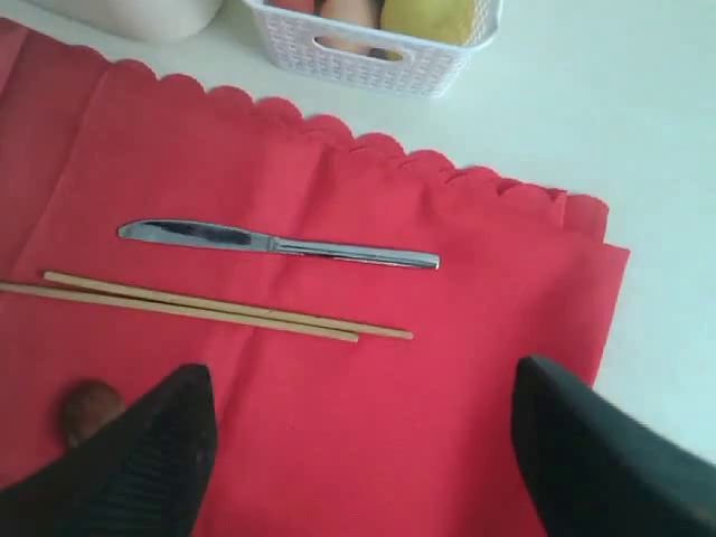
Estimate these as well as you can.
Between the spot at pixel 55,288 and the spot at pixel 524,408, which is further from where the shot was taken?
The spot at pixel 55,288.
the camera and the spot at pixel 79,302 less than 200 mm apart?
Nope.
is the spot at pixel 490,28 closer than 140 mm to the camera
Nope.
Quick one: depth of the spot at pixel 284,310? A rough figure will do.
~358 mm.
